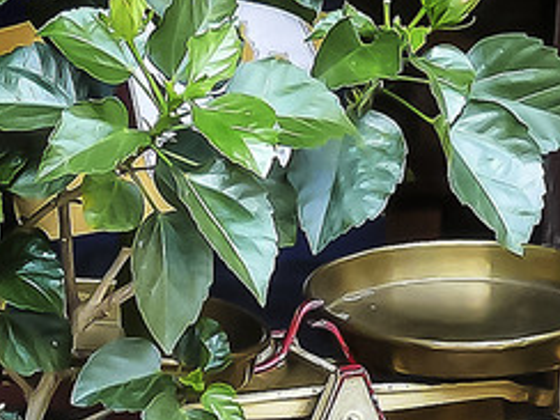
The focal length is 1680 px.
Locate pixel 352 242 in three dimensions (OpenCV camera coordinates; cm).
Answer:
(10, 4, 228)

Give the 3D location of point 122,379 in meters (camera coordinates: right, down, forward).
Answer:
(-0.09, 0.10, 0.97)

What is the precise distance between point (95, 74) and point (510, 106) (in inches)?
10.5

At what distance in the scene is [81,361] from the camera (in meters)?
1.14

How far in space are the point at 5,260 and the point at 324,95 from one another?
24cm

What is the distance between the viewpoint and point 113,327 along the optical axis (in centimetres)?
131

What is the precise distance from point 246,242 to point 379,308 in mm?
600

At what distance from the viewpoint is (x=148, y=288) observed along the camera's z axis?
898 mm

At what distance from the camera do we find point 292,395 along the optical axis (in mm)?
1273

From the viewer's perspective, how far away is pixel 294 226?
3.22ft

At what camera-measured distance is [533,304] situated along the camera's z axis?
1.47m

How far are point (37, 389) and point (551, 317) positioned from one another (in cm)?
53

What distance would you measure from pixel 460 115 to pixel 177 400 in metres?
0.24

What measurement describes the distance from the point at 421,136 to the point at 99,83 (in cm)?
335

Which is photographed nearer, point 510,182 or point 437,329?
point 510,182

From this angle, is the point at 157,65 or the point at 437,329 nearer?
the point at 157,65

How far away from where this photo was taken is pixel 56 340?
3.26 feet

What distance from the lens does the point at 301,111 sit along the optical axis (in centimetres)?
88

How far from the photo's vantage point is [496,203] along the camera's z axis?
0.96 m

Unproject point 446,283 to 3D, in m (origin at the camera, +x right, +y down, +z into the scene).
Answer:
(0.15, 0.06, 1.51)
